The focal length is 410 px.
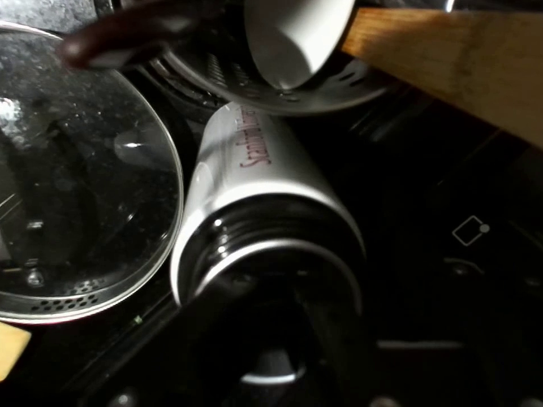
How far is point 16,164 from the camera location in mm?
287

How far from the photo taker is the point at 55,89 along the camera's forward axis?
0.957 feet

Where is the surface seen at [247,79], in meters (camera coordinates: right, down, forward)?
(-0.010, -0.052, 0.176)

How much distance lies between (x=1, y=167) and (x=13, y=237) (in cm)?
4.7

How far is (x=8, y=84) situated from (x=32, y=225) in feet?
0.337

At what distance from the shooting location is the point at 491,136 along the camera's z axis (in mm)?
270

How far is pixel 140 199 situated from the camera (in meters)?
0.336

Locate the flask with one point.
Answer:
(255, 152)

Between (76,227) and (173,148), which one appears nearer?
(173,148)

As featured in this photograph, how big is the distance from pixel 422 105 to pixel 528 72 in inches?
10.05

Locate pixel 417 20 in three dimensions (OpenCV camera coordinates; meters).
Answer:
(0.042, -0.053, 0.119)

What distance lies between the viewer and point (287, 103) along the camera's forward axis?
0.157 meters

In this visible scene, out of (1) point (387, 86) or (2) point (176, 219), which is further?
(2) point (176, 219)

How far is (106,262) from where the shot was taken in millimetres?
355

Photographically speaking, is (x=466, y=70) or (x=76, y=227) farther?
(x=76, y=227)

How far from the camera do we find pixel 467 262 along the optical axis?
0.476 feet

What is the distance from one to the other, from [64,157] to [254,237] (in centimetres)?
25.1

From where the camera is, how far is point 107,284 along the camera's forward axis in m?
0.355
